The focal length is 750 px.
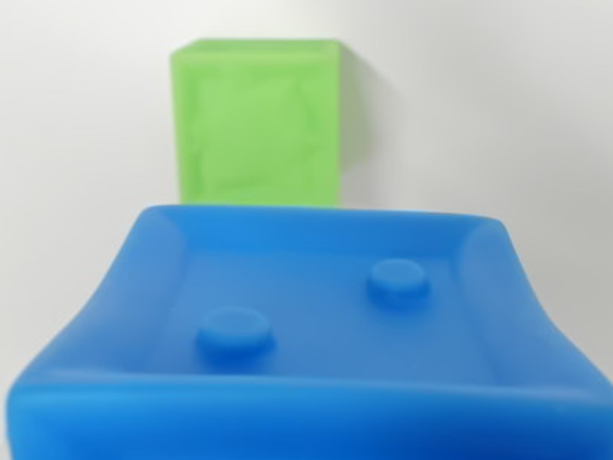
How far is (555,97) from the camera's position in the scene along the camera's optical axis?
286mm

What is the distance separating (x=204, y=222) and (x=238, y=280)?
0.044ft

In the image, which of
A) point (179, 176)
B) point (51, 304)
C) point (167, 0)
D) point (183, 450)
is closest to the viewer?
point (183, 450)

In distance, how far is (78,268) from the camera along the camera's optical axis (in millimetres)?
315

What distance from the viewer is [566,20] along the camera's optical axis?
27.6cm

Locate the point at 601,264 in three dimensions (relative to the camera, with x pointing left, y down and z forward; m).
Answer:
(-0.121, 0.014, 0.307)

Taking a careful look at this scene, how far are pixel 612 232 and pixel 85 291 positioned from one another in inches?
8.55

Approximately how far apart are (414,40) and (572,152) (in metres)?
0.077

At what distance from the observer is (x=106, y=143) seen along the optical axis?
0.298 metres

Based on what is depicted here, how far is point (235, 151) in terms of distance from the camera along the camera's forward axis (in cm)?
24.6

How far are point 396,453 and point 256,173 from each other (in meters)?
0.185

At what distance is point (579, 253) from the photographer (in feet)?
1.004

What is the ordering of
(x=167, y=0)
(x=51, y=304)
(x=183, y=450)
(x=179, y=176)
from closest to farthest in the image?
(x=183, y=450)
(x=179, y=176)
(x=167, y=0)
(x=51, y=304)

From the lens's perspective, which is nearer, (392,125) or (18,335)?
(392,125)

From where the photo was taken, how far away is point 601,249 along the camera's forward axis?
1.001ft

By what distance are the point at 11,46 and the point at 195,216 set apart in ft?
0.713

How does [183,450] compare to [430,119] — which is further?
[430,119]

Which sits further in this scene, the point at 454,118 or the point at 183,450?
the point at 454,118

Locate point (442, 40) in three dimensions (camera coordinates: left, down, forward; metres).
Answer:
(-0.051, -0.071, 0.280)

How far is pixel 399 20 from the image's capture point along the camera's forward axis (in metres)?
0.278

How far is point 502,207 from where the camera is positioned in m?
0.301

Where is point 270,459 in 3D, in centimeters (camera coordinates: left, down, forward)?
(0.3, 2.1, 7.0)
